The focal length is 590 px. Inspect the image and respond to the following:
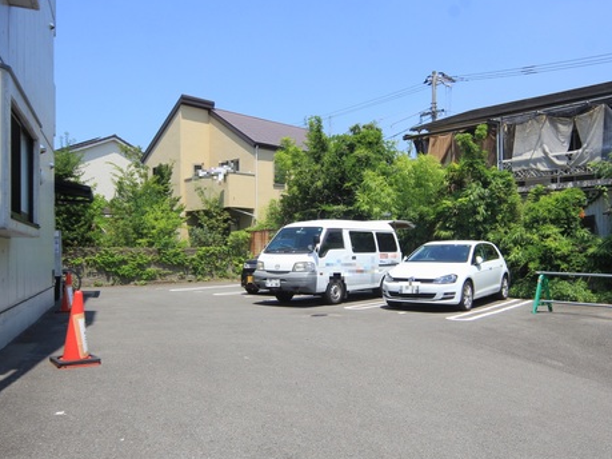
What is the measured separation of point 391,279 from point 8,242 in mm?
7634

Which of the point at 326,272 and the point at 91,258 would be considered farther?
the point at 91,258

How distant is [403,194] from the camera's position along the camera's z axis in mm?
19263

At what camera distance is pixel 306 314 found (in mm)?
12533

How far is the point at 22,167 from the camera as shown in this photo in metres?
9.58

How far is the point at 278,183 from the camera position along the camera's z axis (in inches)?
1226

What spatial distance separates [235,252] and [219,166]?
29.2 ft

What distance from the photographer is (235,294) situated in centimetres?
1774

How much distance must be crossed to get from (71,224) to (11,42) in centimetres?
1480

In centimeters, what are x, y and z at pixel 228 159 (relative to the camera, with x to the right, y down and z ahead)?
(-410, -372, 3190)

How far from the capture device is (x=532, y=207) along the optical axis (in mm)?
16040

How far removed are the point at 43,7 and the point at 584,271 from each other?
566 inches

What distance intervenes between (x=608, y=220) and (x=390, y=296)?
8534mm

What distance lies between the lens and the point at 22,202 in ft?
30.9

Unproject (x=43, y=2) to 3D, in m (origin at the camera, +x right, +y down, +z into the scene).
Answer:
(-5.93, -5.13, 13.86)

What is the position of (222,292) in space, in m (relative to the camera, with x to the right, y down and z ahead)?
(-2.58, 1.95, 18.33)

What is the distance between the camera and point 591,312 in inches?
482

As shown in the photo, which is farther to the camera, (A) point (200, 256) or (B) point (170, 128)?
(B) point (170, 128)

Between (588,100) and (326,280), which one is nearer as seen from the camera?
(326,280)

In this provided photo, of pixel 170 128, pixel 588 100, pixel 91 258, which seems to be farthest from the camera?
pixel 170 128

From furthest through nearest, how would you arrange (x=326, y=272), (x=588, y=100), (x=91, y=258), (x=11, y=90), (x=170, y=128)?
(x=170, y=128) → (x=91, y=258) → (x=588, y=100) → (x=326, y=272) → (x=11, y=90)

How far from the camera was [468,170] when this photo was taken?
17.5m

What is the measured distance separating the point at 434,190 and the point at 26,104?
12.6 metres
